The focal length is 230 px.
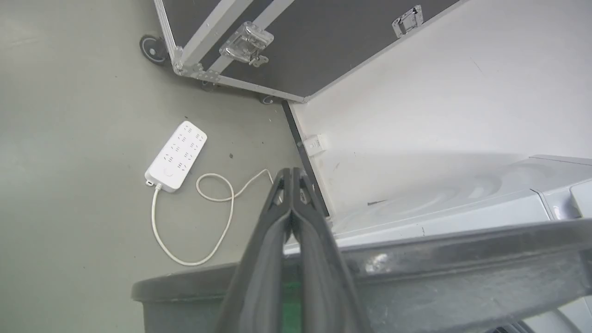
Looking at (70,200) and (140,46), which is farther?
(140,46)

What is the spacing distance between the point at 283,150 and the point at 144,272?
0.78 meters

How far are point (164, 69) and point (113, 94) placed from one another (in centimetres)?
23.1

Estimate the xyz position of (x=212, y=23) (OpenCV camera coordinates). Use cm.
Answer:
(-24.3, -40.6, 64.9)

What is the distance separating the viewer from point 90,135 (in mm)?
557

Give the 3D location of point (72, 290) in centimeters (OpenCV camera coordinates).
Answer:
(-44.4, 25.7, 42.4)

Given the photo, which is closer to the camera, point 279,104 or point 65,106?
point 65,106

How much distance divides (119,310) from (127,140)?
422mm

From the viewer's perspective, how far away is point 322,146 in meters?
1.27

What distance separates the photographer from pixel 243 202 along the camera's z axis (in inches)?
33.03

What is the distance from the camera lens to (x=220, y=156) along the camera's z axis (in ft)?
2.78

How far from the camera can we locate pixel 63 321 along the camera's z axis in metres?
0.40

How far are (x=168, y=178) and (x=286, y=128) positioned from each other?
2.477 feet

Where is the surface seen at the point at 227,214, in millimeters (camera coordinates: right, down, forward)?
(-230, 179, 768)

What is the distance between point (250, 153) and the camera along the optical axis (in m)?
0.98

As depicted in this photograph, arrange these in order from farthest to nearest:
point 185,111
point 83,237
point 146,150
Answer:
point 185,111
point 146,150
point 83,237

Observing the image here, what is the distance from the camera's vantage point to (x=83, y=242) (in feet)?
1.54

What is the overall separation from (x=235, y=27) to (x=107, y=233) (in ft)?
2.14

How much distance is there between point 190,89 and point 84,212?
0.55m

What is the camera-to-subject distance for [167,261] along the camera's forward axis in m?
0.58

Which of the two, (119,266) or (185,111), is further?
(185,111)

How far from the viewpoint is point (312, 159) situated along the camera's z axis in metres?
1.30

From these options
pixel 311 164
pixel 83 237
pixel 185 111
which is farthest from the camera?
pixel 311 164
